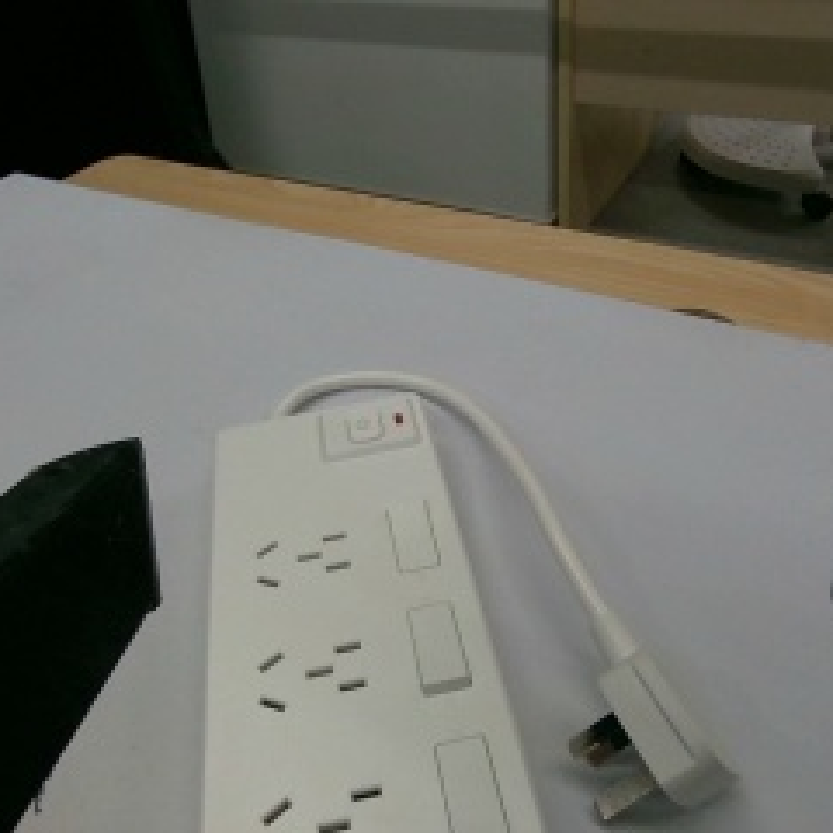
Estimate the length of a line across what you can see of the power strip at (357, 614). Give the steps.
Physical size: about 8.5 cm
Edges: (213, 614), (480, 614)
Size in the image = 480 - 213 = 267 px
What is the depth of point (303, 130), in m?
1.733
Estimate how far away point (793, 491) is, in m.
0.286
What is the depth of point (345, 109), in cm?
164.8
